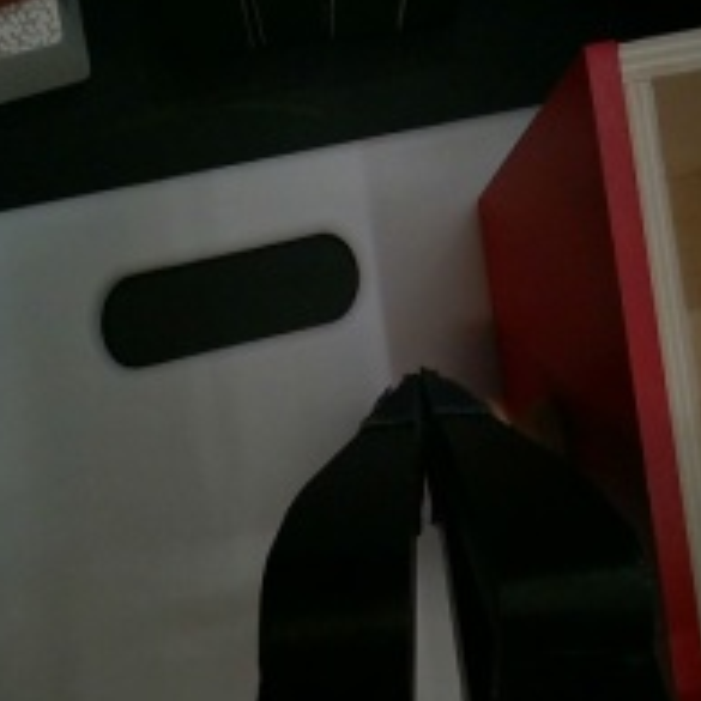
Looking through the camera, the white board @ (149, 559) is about 19.5 centimetres away.
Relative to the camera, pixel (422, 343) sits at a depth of 20.1 centimetres.
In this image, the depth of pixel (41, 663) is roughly 19.3 centimetres.
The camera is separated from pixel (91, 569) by 19.5 centimetres.
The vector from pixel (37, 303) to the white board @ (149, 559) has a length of 7.6 centimetres.
